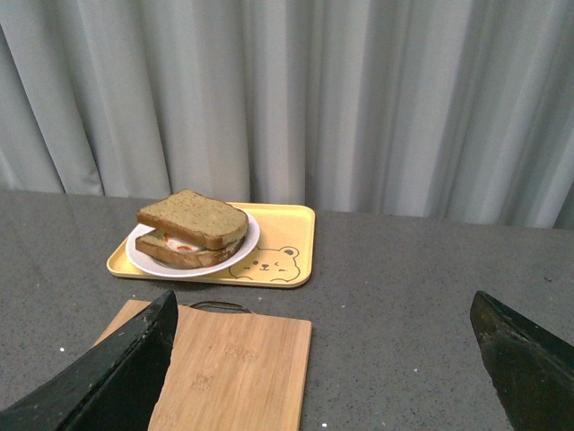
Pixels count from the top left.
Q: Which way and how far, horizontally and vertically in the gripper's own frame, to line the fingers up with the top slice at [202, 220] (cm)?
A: 13.5 left; 19.5 down
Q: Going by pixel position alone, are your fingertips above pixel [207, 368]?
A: yes
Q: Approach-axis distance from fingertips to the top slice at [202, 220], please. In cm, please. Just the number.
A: 37.9
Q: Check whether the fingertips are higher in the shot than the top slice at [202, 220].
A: no
